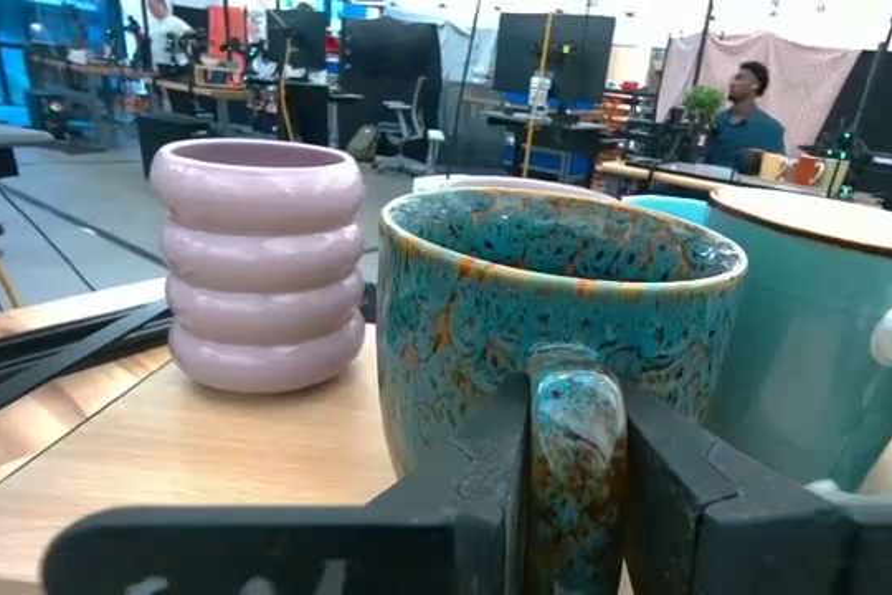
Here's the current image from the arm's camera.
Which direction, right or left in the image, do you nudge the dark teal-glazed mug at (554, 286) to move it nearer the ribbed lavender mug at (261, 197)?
left

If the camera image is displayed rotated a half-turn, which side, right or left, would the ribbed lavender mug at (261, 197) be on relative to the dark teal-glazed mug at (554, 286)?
right

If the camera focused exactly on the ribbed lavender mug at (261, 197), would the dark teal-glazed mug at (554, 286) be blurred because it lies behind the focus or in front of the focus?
in front of the focus

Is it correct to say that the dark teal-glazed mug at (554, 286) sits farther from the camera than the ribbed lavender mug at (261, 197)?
no

